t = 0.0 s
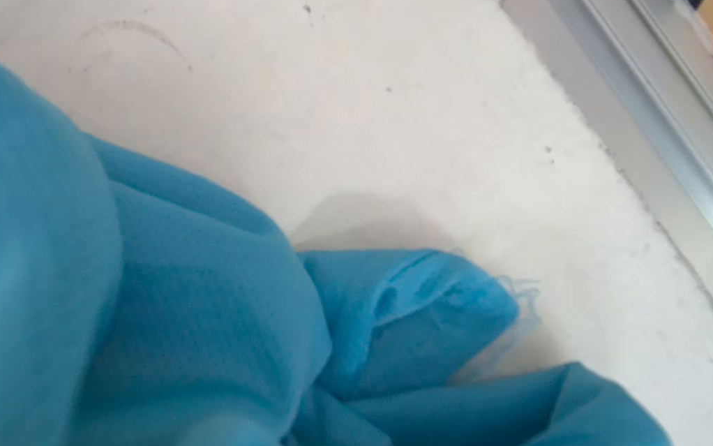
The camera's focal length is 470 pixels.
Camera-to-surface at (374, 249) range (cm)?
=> 11
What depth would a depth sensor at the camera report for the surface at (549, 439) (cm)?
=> 11
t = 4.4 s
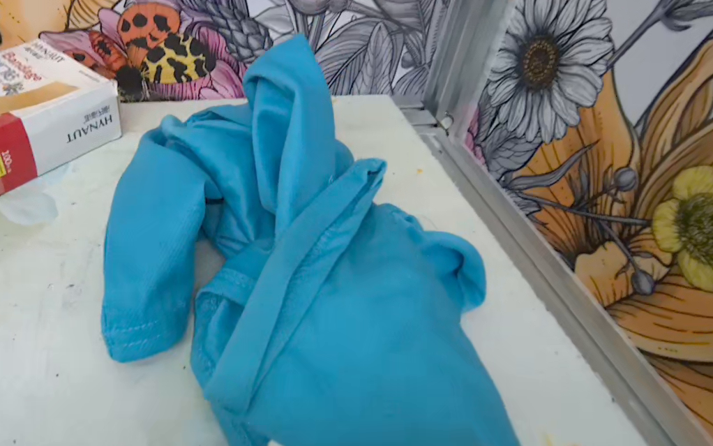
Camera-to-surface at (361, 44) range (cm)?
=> 46
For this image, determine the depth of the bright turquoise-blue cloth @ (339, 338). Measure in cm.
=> 19
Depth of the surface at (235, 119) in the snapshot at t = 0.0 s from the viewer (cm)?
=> 12
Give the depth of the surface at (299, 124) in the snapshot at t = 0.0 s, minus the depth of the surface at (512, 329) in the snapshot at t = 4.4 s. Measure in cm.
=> -17
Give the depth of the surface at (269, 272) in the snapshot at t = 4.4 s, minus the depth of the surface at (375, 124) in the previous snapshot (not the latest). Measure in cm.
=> 7
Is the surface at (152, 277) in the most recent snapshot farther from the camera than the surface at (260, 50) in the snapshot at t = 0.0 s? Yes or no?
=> Yes.
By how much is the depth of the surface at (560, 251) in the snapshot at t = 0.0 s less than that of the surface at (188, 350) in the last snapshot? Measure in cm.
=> 9
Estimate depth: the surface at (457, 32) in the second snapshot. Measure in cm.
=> 47
